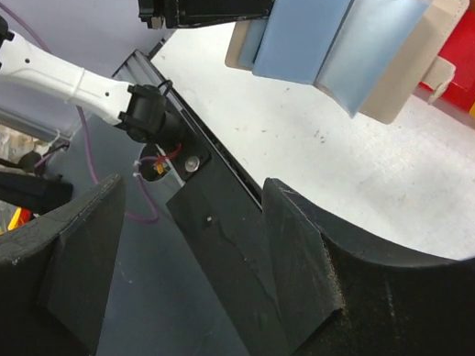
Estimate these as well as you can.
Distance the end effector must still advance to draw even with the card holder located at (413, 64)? roughly 124 millimeters
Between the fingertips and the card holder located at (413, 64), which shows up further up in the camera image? the card holder located at (413, 64)
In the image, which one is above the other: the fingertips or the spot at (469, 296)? the fingertips
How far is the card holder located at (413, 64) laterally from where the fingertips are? right by 156 millimeters
